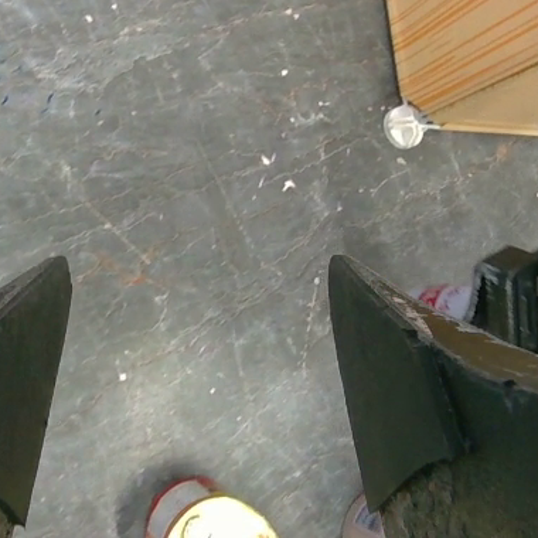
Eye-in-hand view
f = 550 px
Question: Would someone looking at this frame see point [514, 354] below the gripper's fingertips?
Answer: Yes.

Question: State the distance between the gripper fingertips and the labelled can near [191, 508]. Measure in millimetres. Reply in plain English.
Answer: Looks like 208mm.

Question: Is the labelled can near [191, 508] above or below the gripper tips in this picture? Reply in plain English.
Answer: The labelled can near [191, 508] appears below the gripper tips in the picture.

